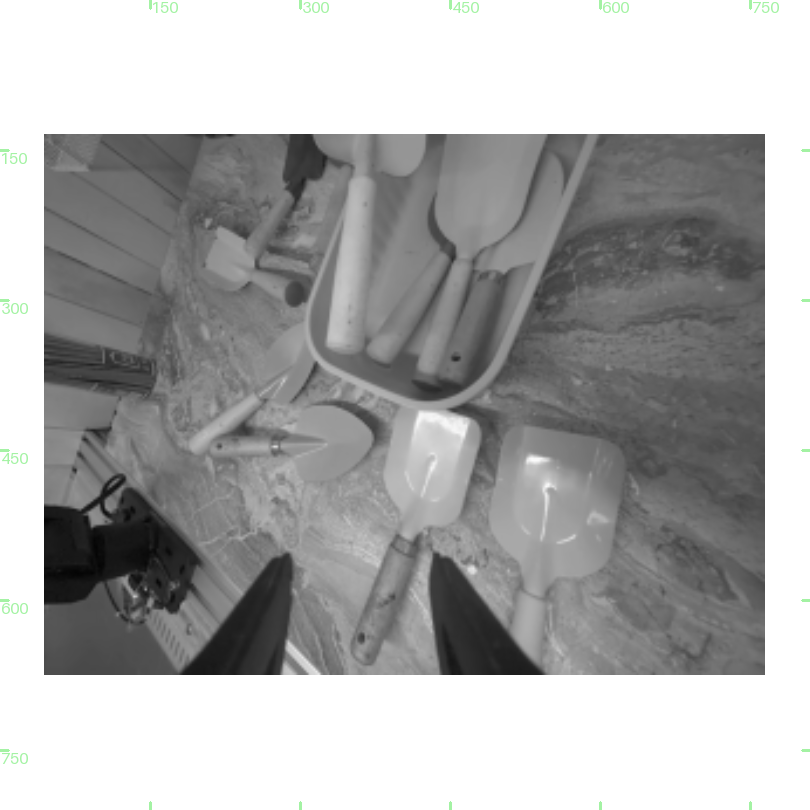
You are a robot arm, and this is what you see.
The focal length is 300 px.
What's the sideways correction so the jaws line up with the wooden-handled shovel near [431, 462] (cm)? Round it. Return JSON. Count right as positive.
{"right_cm": 5}
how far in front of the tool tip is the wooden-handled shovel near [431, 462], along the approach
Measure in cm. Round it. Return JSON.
{"answer_cm": 14}
